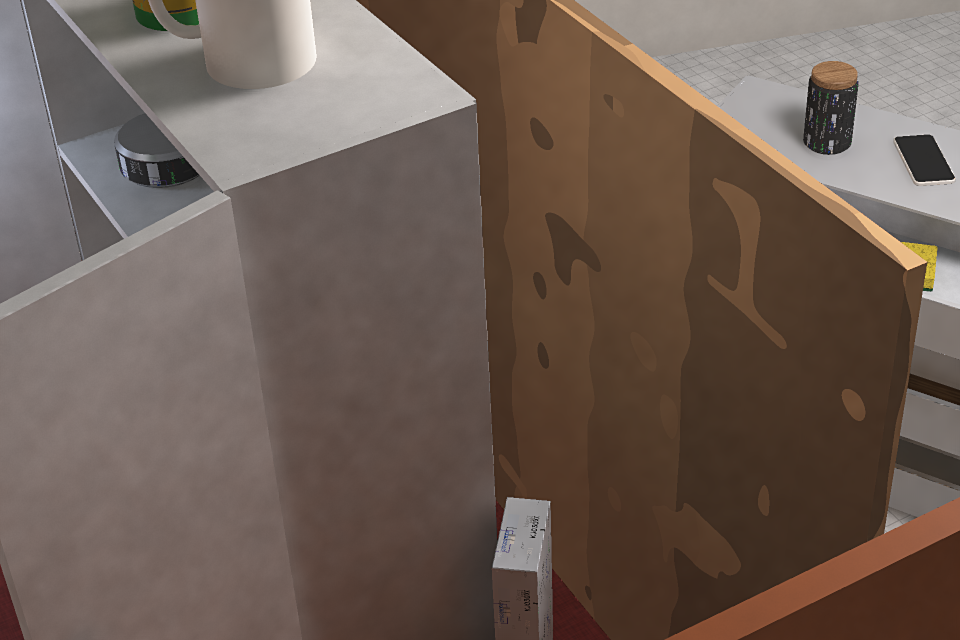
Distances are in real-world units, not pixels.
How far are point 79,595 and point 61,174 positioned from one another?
53.2 cm

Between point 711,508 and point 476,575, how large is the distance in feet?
1.156

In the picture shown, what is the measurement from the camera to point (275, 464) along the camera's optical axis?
127.2cm

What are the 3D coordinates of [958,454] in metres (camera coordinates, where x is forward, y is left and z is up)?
(2.733, -0.794, -0.223)

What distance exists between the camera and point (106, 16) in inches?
51.79

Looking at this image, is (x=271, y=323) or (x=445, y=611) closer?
(x=271, y=323)

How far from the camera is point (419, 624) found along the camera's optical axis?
147.1cm

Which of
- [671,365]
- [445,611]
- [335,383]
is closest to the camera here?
[335,383]

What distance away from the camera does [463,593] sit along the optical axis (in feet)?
4.858

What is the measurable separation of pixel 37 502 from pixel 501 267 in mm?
983

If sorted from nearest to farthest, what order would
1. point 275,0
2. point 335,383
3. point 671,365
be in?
point 275,0 < point 335,383 < point 671,365

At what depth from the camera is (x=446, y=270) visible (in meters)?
1.258

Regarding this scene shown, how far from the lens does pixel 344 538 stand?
1358mm

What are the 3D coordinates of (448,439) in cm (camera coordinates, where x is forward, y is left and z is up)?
(136.1, 2.6, -9.9)

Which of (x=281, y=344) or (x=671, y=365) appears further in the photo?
(x=671, y=365)

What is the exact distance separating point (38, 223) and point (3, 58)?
0.179m

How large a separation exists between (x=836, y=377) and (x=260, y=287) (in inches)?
21.18

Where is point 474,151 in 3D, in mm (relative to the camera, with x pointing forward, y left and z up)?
(1210, 4, 124)

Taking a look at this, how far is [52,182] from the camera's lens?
61.50 inches

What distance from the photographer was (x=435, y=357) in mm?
1302

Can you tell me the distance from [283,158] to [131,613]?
1.175 ft

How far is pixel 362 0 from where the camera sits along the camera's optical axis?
6.954 feet
